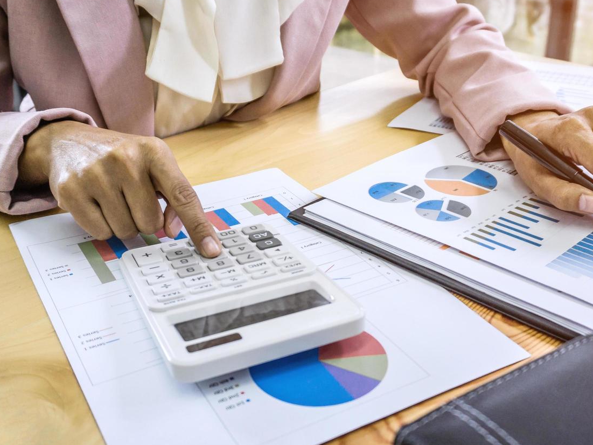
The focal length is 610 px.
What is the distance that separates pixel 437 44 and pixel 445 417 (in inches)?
26.4

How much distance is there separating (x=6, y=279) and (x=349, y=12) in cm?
65

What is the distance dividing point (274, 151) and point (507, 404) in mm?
480

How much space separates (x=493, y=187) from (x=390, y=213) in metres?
0.13

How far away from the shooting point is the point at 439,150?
67 cm

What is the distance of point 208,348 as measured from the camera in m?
0.36

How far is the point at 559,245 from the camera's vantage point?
1.54 feet

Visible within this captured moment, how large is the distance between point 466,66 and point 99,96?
45 centimetres

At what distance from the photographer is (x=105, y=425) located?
1.11ft

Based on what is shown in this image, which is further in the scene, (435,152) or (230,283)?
(435,152)

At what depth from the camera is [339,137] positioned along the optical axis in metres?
0.73

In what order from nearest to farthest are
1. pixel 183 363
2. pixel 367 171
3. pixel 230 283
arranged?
pixel 183 363 → pixel 230 283 → pixel 367 171

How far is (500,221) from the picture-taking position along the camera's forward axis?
51 centimetres

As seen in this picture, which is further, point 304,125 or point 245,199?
point 304,125

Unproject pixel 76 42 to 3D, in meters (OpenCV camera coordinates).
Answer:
(-0.22, -0.18, 0.62)

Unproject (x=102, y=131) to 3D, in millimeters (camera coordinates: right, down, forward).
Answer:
(-174, -82, 565)

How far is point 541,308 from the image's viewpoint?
406 millimetres

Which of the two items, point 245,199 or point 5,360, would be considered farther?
point 245,199

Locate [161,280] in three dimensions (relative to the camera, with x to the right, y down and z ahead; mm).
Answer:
(-92, 39, 425)

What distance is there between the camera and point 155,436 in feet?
1.08

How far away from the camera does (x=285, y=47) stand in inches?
30.3

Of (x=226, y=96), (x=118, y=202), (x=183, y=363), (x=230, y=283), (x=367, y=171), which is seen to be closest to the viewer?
(x=183, y=363)

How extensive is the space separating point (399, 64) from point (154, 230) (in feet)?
1.76
